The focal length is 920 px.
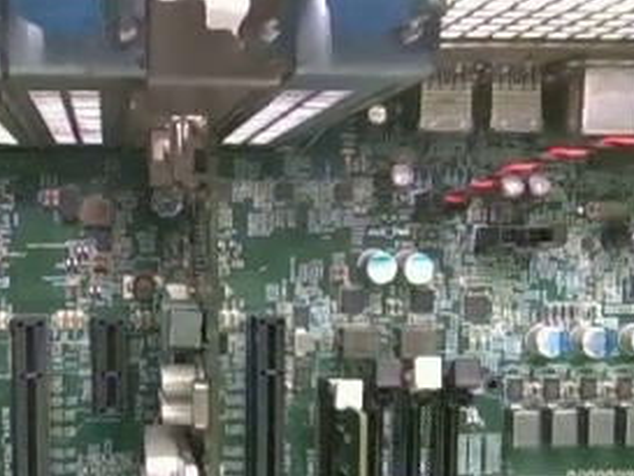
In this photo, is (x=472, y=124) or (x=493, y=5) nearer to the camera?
(x=493, y=5)

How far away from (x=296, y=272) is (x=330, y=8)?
0.409 feet

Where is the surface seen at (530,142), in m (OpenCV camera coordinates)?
(0.054, -0.024, 0.253)

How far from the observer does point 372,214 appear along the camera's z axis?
0.25 m

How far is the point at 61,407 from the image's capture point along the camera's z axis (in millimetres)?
230

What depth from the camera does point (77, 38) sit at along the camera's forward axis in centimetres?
12.7

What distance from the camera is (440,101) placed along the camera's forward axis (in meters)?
0.24

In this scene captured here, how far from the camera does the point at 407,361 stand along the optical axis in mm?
238

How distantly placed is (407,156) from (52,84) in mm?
131

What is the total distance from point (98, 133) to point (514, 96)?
0.344 ft

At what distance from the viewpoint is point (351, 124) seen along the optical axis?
0.25 meters

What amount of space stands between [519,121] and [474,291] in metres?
0.05

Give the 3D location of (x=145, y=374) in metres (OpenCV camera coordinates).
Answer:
(-0.045, 0.036, 0.235)

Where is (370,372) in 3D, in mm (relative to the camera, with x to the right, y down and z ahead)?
(14, 36, 248)

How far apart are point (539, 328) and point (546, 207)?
0.03m

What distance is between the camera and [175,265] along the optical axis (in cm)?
23.7

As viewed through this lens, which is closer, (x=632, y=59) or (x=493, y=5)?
(x=493, y=5)

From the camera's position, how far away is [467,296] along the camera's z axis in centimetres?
25.4

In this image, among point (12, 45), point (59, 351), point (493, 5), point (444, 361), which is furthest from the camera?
point (444, 361)

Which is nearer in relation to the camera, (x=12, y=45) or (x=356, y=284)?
(x=12, y=45)

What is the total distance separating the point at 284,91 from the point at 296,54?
1.6 cm

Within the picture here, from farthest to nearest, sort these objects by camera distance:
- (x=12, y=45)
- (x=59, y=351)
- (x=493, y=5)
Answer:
(x=59, y=351) > (x=493, y=5) > (x=12, y=45)

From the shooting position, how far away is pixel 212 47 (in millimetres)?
132
